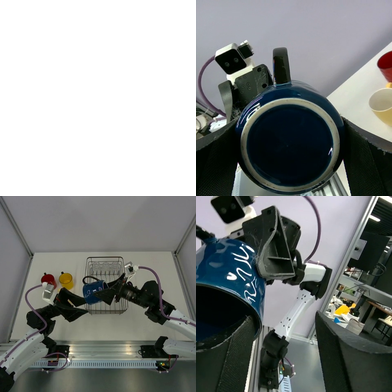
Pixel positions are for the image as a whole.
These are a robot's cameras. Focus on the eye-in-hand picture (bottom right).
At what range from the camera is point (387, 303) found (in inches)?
36.72

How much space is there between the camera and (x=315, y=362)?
754 millimetres

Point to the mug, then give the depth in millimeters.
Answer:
(214, 286), 108 millimeters

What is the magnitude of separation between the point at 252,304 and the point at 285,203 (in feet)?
2.334

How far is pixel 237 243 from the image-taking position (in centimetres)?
15.0

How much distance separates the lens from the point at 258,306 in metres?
0.132

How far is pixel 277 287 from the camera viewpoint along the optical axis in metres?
0.837

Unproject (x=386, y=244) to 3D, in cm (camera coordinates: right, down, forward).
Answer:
(49.3, -26.3, 87.6)

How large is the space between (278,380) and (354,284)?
0.733m

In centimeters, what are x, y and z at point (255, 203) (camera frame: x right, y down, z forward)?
(-16.8, -39.4, 68.5)

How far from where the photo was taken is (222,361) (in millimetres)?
70

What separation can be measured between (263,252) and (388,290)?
4.382 m

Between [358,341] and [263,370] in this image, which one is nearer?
[358,341]

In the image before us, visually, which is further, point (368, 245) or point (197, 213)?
point (368, 245)

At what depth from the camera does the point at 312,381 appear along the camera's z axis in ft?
2.070

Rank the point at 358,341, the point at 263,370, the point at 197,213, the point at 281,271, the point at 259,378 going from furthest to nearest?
the point at 197,213 > the point at 263,370 > the point at 259,378 > the point at 281,271 > the point at 358,341

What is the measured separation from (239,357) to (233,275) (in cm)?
6.3

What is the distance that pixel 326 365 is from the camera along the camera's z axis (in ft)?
0.337
